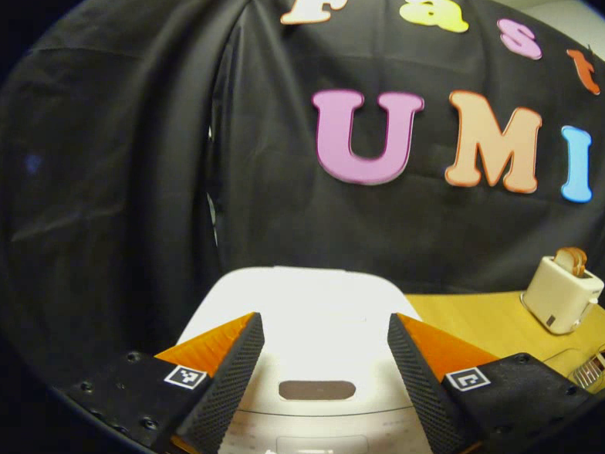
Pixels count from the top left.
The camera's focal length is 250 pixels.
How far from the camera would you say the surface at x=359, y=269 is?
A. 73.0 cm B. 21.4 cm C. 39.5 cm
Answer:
A.
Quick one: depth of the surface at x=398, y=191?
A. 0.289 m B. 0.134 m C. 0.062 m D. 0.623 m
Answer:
D.
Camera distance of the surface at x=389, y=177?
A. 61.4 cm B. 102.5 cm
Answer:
A.
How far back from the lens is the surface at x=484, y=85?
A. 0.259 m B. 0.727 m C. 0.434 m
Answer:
C.
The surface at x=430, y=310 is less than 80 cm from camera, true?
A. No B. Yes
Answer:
B.
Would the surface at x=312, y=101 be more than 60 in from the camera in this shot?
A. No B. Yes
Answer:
A.
